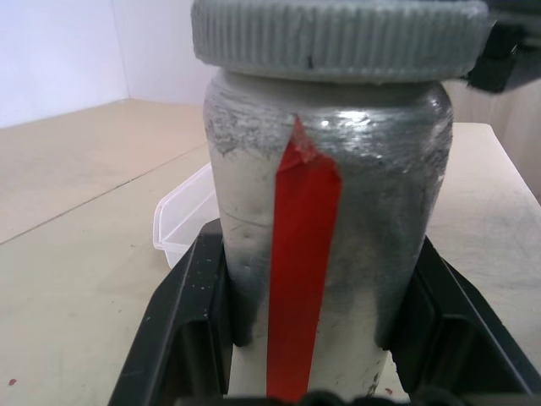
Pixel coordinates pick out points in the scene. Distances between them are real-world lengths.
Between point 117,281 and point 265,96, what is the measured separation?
197 millimetres

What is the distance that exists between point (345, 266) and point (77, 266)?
22.7 centimetres

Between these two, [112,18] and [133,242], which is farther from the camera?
[112,18]

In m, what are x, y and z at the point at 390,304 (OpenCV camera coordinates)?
(0.024, 0.020, 0.066)

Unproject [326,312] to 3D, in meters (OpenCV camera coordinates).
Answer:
(0.010, 0.021, 0.063)

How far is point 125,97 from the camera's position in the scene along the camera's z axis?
0.818 meters

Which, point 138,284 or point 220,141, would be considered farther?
point 138,284

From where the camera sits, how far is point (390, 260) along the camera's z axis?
0.196 ft

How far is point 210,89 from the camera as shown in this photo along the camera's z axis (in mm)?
62

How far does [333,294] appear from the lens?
61mm

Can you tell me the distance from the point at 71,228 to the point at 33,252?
0.116 ft

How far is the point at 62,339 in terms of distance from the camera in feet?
0.563

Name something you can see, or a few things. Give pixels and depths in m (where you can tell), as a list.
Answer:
- box [187, 216]
- jar [325, 255]: 0.058 m

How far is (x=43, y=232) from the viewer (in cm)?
27.0

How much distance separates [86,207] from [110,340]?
0.177m

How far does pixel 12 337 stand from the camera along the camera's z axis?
173mm

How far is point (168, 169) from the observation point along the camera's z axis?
0.394 meters

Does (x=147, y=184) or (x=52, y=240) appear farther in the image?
(x=147, y=184)
